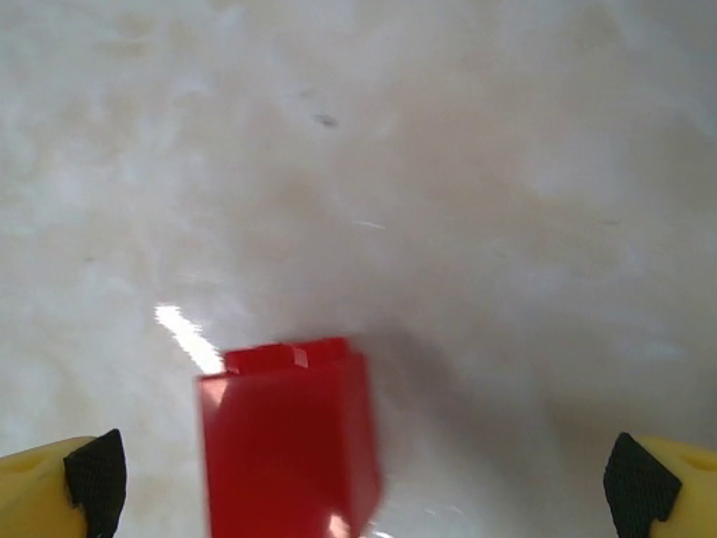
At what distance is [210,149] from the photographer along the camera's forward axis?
0.513ft

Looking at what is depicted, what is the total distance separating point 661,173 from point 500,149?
38 millimetres

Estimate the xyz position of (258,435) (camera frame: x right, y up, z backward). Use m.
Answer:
(-0.021, -0.035, -0.117)

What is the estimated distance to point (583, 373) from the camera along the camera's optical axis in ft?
0.43

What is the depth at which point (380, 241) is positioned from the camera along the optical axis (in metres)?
0.14

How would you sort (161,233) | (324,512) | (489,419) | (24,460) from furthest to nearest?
(161,233), (489,419), (324,512), (24,460)

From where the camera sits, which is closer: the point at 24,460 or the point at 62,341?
the point at 24,460

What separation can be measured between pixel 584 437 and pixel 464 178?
6.9 centimetres

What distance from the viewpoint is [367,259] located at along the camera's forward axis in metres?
0.14

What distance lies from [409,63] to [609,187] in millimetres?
60

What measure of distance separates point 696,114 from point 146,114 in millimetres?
147

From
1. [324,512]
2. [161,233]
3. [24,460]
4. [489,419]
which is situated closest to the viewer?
[24,460]

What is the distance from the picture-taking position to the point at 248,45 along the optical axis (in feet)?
0.51

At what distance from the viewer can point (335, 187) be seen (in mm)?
148

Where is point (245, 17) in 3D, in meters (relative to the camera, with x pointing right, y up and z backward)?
(-0.033, 0.073, -0.157)

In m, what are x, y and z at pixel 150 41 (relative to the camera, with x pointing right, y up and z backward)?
(-0.063, 0.068, -0.163)

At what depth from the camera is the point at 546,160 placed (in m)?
0.14

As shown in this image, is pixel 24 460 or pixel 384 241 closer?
pixel 24 460

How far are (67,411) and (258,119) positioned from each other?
3.98 inches

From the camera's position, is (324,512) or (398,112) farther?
(398,112)

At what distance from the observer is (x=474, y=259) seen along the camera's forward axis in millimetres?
139

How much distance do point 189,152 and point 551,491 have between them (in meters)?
0.13

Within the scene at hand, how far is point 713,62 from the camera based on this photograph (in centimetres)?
12.9
